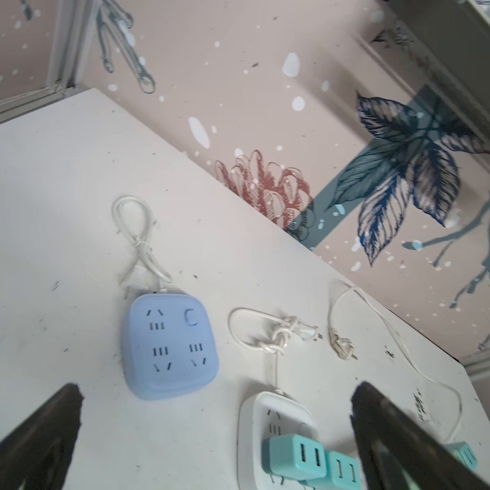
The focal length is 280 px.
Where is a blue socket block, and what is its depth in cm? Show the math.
Location: (296, 455)
Opposite edges: (267, 459), (325, 454)
Size in pixels = sqrt((325 - 267)^2 + (459 - 454)^2) = 58 px
True size ≈ 5.4 cm
Distance = focal length * true size / size in pixels = 280 * 5.4 / 58 = 26.1 cm
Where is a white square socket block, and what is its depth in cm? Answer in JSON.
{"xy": [272, 415], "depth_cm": 30.2}
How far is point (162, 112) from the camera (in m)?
0.562
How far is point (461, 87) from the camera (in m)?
0.325
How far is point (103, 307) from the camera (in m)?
0.302
